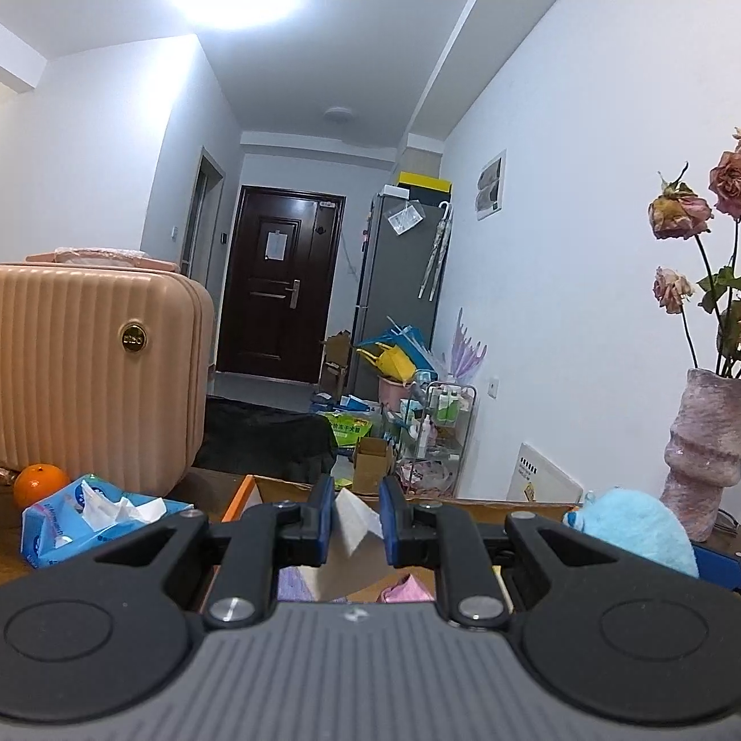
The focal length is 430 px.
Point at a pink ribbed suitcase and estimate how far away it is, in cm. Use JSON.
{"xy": [86, 366], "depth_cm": 33.6}
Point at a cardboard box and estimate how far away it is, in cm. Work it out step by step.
Location: (374, 461)
Opposite edges: (354, 464), (391, 470)
Apparent size = sqrt((391 - 354)^2 + (470 - 464)^2) = 37 px
Real size: about 18.8 cm
Depth = focal length * real size / apparent size = 430 * 18.8 / 37 = 218.5 cm
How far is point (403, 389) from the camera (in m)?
2.450
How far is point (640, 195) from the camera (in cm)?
86.3
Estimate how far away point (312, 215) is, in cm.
429.1
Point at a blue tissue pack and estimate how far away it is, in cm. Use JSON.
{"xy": [54, 518], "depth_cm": 25.2}
